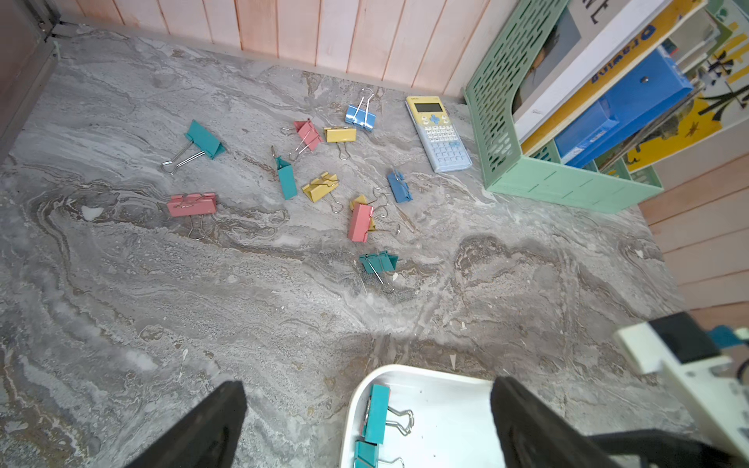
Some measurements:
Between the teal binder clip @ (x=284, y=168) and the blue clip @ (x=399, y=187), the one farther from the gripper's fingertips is the blue clip.
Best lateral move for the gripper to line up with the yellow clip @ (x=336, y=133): left.
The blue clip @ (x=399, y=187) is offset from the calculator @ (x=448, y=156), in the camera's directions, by 0.10 m to the left, 0.06 m down and 0.05 m back.
